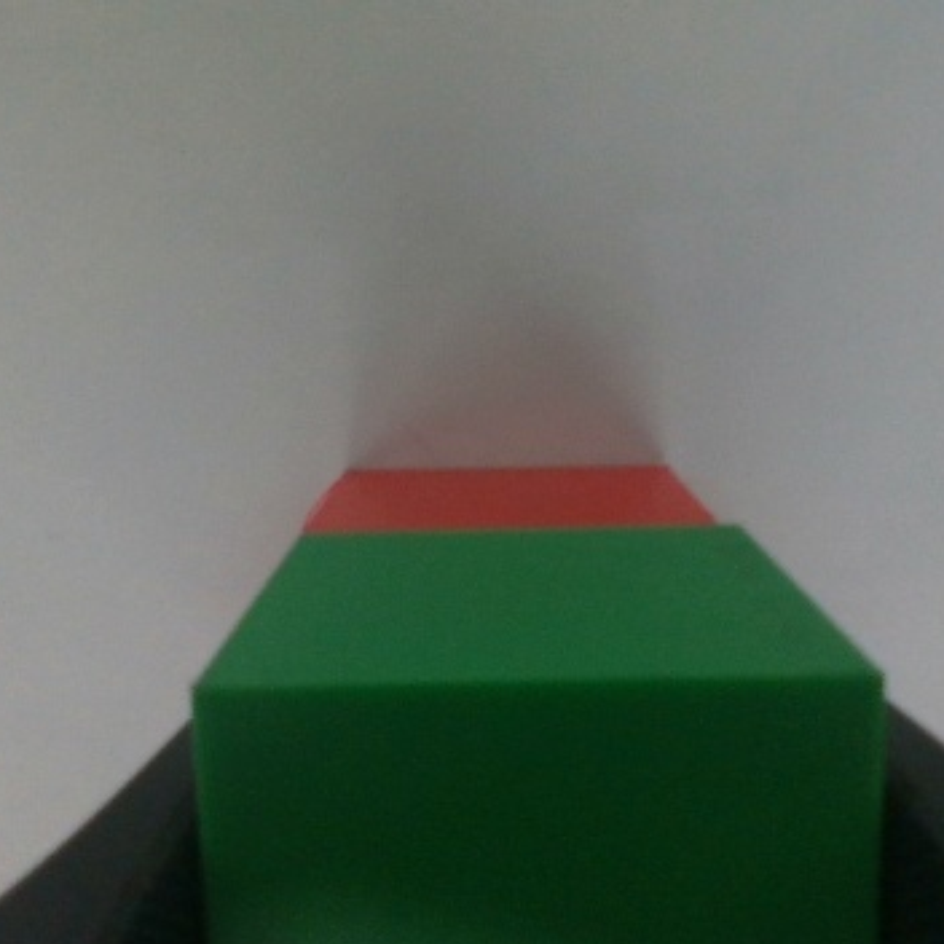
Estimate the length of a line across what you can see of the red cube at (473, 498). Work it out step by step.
Physical size ≈ 5.2 cm
Edges: (320, 501), (692, 495)
Size in the image = √((692 - 320)² + (501 - 495)²) = 372 px
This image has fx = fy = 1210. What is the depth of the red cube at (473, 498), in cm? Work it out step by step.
Depth = focal length × physical size / size in the image = 1210 × 5.2 / 372 = 16.9 cm
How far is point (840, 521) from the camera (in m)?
0.182
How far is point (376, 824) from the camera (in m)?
0.090
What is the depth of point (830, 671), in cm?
9.3
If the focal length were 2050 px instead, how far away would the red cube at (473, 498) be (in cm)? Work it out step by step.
Depth = focal length × physical size / size in the image = 2050 × 5.2 / 372 = 28.7 cm
